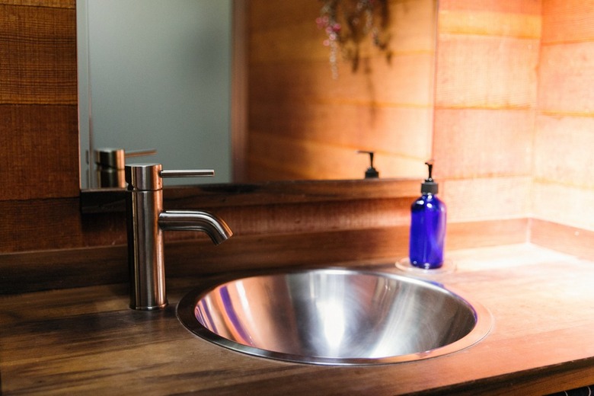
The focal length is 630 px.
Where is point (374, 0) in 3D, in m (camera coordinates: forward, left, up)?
(1.45, -0.18, 0.45)

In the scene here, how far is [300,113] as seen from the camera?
56.4 inches

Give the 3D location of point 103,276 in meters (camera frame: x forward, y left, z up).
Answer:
(1.25, 0.38, -0.16)

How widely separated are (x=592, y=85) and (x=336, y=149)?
0.61 meters

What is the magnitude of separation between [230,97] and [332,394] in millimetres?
721

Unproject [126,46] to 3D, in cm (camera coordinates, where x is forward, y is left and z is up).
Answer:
(123, 33, 30)

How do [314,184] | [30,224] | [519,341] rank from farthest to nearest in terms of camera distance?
[314,184]
[30,224]
[519,341]

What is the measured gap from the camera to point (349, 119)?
1464 millimetres

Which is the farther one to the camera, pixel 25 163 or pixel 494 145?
pixel 494 145

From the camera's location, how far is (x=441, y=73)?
4.91ft

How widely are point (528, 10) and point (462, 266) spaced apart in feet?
2.19

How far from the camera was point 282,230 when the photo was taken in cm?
141

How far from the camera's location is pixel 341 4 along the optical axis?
4.69 feet

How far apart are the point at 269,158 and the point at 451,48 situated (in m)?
0.52

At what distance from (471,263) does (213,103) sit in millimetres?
689

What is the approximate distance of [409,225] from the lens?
1534 millimetres

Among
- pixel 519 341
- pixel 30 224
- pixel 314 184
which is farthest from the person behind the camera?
pixel 314 184

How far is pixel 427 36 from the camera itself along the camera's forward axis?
1.48 metres

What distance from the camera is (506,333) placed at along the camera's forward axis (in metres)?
1.03

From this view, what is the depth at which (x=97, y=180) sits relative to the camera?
1.23 meters

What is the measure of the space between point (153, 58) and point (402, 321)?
72 centimetres

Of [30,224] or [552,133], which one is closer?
[30,224]

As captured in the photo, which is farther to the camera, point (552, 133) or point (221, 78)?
point (552, 133)
